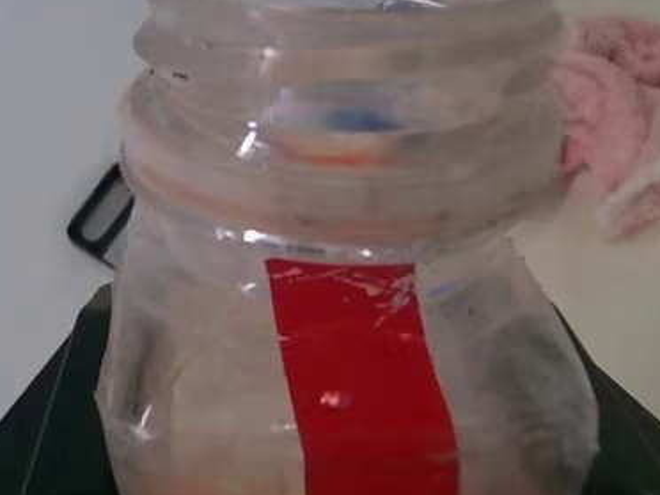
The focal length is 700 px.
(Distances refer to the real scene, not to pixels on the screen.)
- spatial distance the spot at pixel (614, 242) to the spot at pixel (612, 157): 0.044 m
- depth to the spot at pixel (68, 368): 0.070 m
- the spot at pixel (68, 368) → the spot at pixel (135, 451) length: 0.013 m
- distance from the spot at pixel (128, 440) to the spot at pixel (4, 432): 0.013 m
- the spot at pixel (128, 440) distance to camera: 0.063 m
- the spot at pixel (62, 181) z-depth: 0.545 m
